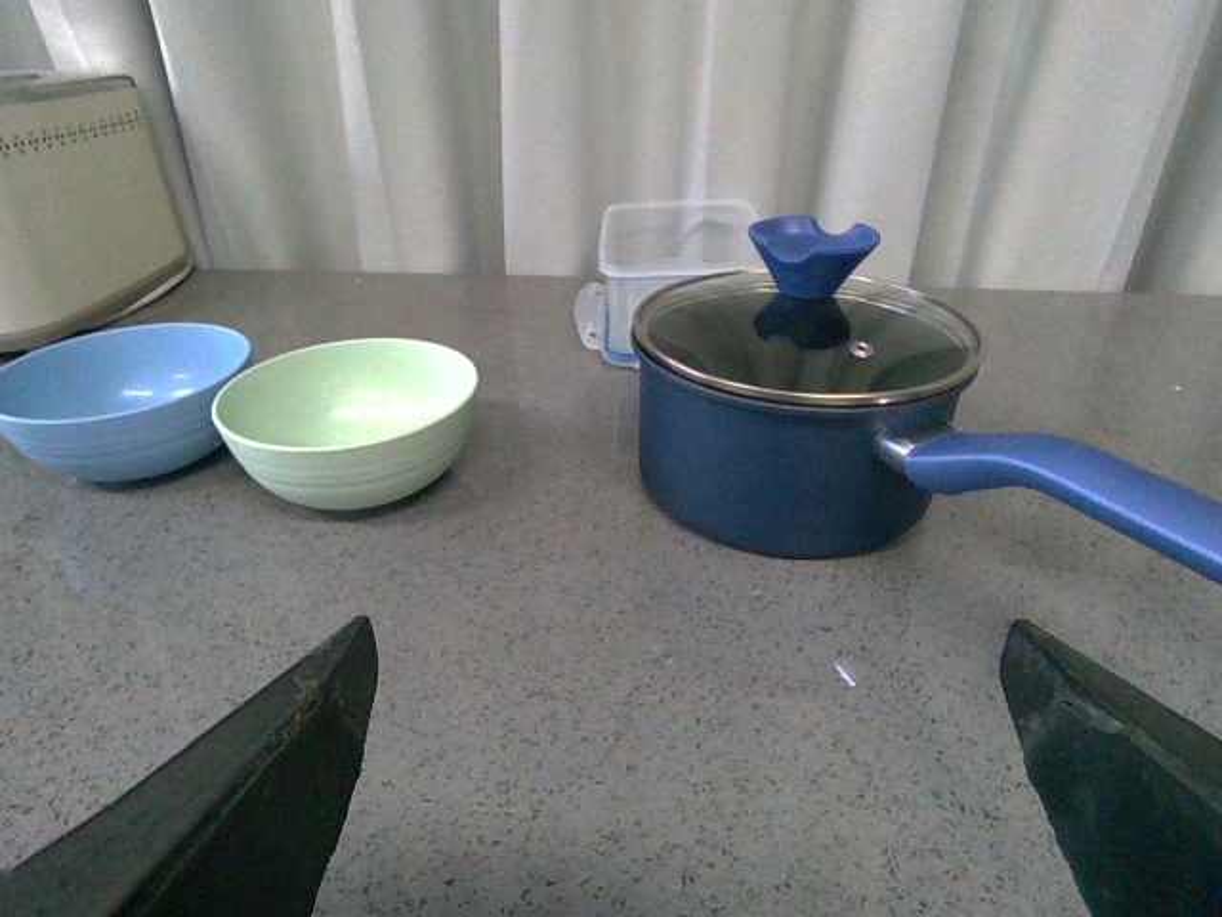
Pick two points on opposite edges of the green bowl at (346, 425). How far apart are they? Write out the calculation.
Real size: about 12.3 cm
Opposite edges: (216, 424), (470, 424)
Apparent size = 470 - 216 = 254 px
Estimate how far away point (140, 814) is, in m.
0.07
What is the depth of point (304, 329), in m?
0.62
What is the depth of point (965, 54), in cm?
62.7
